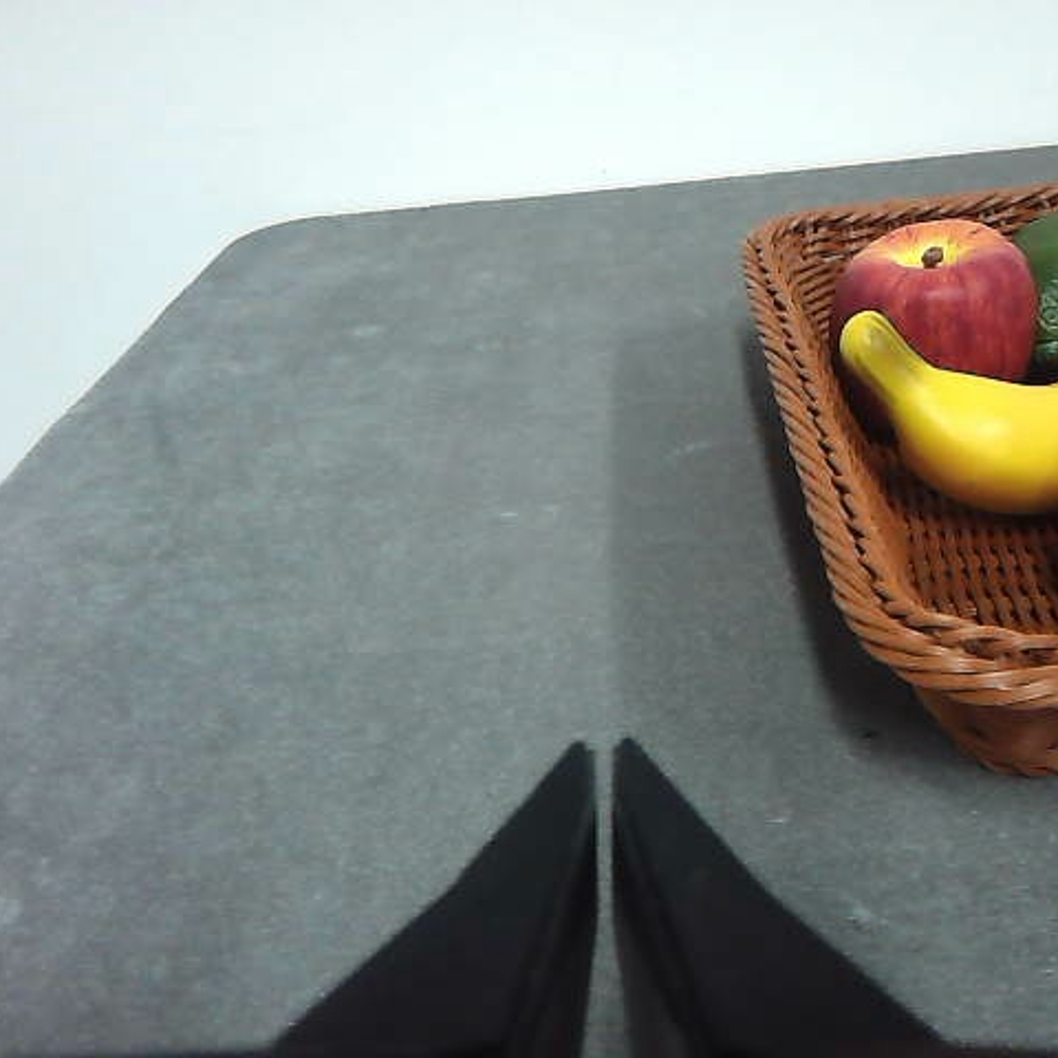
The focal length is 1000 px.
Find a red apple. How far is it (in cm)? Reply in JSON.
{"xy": [953, 285], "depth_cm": 32.6}
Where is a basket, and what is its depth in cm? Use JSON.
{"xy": [948, 589], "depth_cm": 29.9}
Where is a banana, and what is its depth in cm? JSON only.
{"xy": [1001, 446], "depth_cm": 29.1}
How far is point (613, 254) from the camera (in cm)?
59.4
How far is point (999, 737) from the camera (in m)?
0.237
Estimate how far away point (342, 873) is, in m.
0.249
